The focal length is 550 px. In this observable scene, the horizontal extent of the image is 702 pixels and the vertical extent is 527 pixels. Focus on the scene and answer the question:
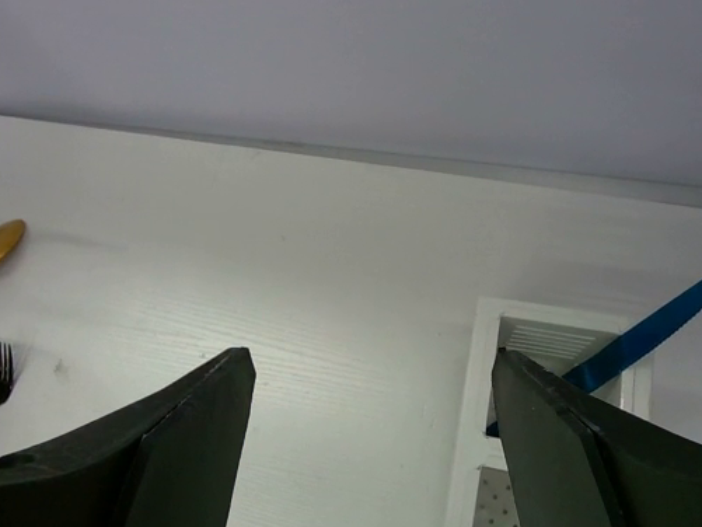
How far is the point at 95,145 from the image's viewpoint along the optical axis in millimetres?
609

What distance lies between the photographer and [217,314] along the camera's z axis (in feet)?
1.689

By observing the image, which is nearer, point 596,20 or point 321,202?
point 596,20

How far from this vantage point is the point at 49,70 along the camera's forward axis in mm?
558

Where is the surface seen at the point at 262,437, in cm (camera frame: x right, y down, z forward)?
(-7.5, 14.9, 46.7)

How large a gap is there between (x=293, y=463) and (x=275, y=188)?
26.0cm

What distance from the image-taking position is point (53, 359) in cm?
52.6

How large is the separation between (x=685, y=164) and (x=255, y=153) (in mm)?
403

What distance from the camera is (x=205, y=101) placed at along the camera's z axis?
0.549m

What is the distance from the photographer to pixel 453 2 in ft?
1.215

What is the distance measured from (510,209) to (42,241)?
47.0cm

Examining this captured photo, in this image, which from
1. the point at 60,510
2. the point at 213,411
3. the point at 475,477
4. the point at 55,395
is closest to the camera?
the point at 60,510

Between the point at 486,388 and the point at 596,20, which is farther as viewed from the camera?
the point at 596,20

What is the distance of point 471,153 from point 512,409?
435mm

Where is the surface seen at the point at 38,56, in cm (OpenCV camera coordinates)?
(-29.8, -19.7, 53.9)

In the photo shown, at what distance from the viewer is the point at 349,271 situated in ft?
1.667

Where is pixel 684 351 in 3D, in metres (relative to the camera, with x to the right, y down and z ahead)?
(0.271, 0.071, 0.434)

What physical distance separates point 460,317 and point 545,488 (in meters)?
0.381

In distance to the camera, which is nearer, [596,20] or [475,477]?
[475,477]

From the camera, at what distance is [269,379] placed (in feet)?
1.589

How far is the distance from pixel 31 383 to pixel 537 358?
0.456 meters

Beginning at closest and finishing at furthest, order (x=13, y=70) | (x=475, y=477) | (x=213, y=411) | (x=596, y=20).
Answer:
(x=213, y=411), (x=475, y=477), (x=596, y=20), (x=13, y=70)

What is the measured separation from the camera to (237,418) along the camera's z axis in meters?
0.136
